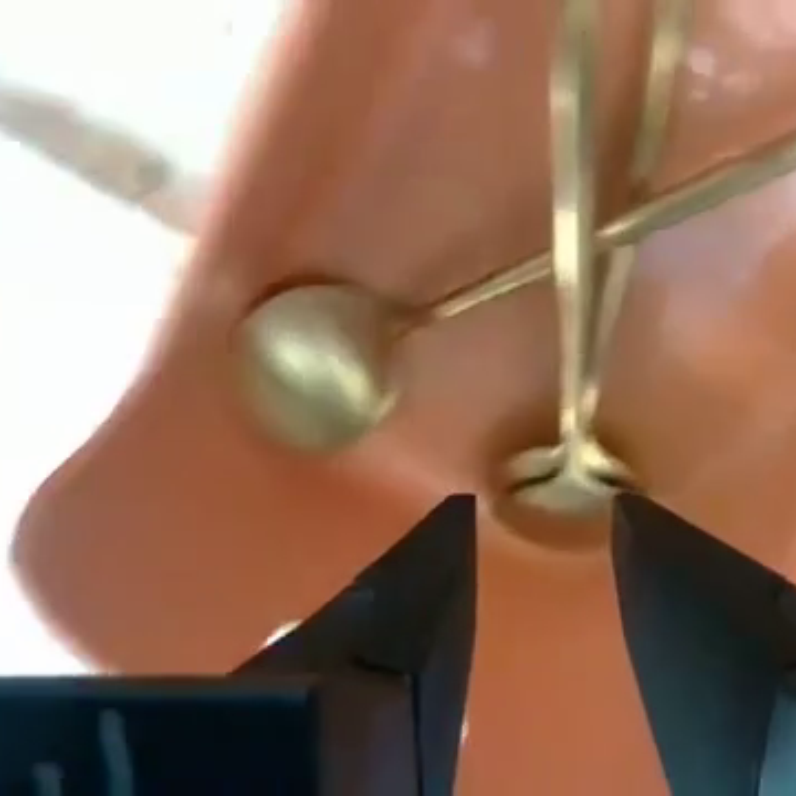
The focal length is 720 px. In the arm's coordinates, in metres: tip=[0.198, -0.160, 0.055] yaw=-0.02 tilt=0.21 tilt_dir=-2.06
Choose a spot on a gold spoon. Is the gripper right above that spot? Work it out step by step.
Gold spoon: at (315, 339)
Going straight down, the gripper lands at: (555, 361)
Offset right in the picture ≈ -0.053 m
Offset up in the picture ≈ 0.004 m
Picture right, in the arm's axes = (cos(yaw), sin(yaw)) = (cos(-0.02), sin(-0.02)) = (1.000, -0.020)
Picture up, in the arm's axes = (-sin(yaw), cos(yaw)) = (0.020, 1.000)
Move = offset right * picture right + offset up * picture up = -0.053 * (1.000, -0.020) + 0.004 * (0.020, 1.000) = (-0.053, 0.005) m
New position = tip + move = (0.198, -0.160) + (-0.053, 0.005) = (0.145, -0.155) m
Length of the move = sqrt((-0.053)^2 + 0.005^2) = 0.053 m
Lined up (within 0.02 m)? 0.053 >= 0.02, so no
